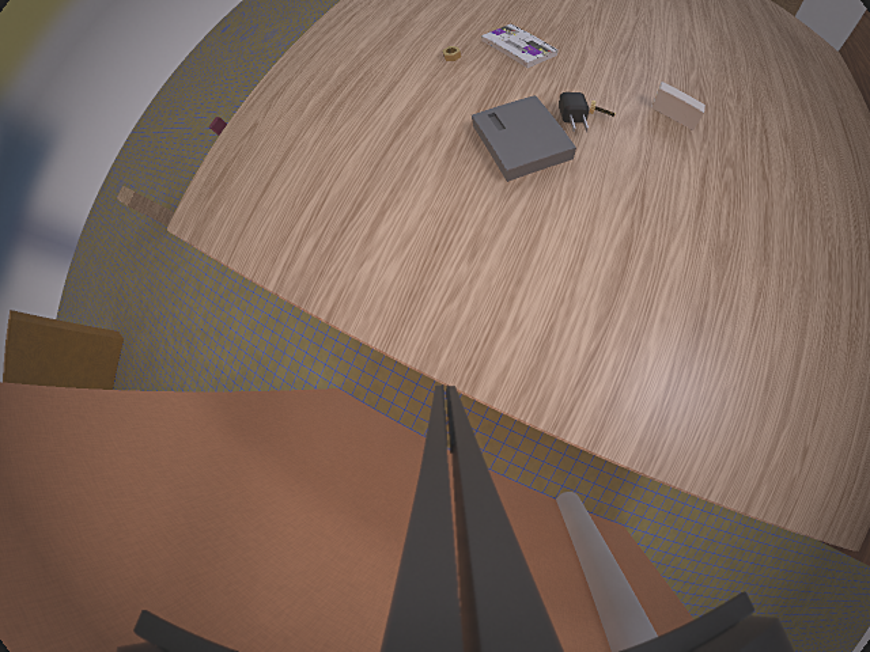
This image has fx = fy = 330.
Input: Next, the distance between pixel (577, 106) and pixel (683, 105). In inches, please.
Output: 5
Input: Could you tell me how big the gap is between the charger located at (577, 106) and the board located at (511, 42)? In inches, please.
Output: 3
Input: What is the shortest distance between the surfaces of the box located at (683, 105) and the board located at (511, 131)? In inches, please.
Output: 5
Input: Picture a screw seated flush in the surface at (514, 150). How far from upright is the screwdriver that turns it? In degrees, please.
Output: 0
